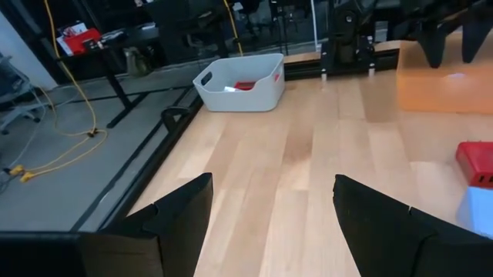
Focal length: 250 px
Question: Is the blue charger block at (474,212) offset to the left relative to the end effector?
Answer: no

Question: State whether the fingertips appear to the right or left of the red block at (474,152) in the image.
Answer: left

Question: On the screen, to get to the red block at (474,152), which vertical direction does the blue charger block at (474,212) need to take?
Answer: up

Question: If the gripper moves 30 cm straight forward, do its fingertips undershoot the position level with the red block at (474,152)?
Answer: no

